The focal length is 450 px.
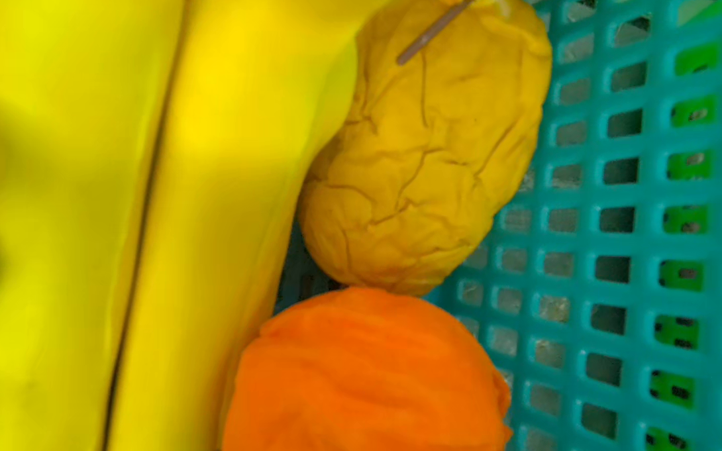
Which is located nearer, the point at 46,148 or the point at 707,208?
the point at 46,148

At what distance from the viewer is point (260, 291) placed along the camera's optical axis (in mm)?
89

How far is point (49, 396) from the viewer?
7.8 centimetres

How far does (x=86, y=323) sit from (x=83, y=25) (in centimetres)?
4.7

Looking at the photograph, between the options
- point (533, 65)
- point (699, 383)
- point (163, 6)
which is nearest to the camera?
point (163, 6)

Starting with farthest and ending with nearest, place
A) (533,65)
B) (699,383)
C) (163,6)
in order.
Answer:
(533,65), (699,383), (163,6)

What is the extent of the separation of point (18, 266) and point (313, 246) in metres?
0.058

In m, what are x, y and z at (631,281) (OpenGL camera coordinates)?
(0.058, -0.011, -0.098)

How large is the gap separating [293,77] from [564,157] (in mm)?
78

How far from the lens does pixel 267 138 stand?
0.072 meters

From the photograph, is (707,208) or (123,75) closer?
(123,75)

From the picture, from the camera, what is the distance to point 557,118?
0.384ft

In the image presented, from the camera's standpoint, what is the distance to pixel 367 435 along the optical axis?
7.4 cm

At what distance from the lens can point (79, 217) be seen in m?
0.071

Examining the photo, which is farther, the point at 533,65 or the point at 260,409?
the point at 533,65

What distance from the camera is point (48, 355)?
0.076m

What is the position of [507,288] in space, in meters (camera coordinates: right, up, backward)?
(0.041, -0.016, -0.125)

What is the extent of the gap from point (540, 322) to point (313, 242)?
60 millimetres

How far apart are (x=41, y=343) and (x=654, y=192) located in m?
0.122

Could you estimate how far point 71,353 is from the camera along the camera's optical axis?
0.256 ft

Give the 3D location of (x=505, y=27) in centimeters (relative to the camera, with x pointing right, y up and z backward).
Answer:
(3.3, 4.3, -10.3)

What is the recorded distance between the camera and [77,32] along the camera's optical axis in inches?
2.34

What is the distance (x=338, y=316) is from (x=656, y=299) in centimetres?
6.5
